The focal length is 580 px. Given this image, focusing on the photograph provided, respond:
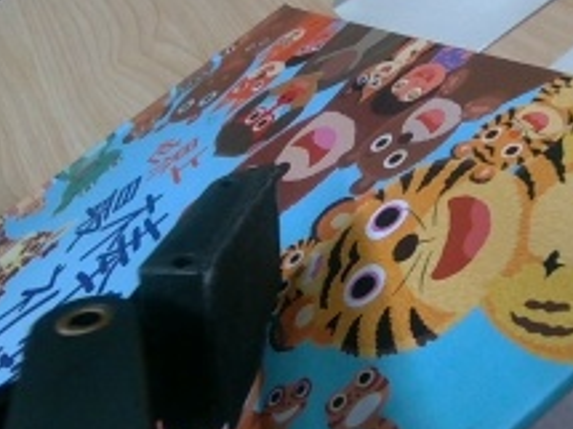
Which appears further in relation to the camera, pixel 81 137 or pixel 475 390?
pixel 81 137

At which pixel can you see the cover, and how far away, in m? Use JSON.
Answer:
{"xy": [566, 214], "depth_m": 0.082}

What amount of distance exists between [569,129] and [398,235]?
3.7 cm

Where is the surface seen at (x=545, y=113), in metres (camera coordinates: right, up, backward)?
(0.052, 0.020, -0.108)

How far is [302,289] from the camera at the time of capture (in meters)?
0.11

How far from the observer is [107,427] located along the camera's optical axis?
56mm

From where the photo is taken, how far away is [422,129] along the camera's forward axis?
140 millimetres

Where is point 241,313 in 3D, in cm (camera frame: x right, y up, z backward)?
(-0.6, -1.4, -8.8)

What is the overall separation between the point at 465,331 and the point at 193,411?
1.50 inches

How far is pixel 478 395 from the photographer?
0.230ft

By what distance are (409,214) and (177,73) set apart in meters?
0.24

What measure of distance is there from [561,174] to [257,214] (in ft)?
0.16

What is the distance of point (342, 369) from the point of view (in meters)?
0.09

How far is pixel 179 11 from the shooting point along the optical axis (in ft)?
1.18

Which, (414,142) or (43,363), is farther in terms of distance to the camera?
(414,142)

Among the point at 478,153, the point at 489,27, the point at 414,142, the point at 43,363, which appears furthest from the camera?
the point at 489,27

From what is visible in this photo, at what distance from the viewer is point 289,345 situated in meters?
0.10

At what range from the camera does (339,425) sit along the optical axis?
0.266 ft
